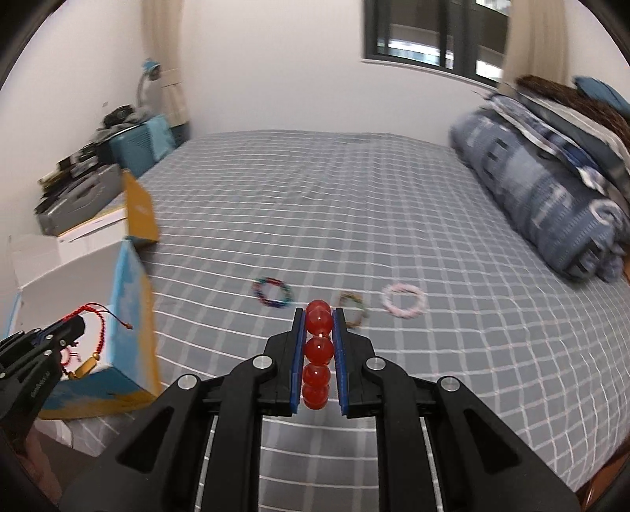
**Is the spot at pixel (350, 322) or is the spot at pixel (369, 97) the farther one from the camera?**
The spot at pixel (369, 97) sits farther back.

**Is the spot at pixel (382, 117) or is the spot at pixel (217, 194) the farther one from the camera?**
The spot at pixel (382, 117) sits farther back.

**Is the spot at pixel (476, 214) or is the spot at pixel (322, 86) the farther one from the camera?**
The spot at pixel (322, 86) sits farther back.

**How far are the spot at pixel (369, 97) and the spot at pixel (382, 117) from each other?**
I'd say 117 millimeters.

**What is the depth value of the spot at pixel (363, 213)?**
610 millimeters, roughly.

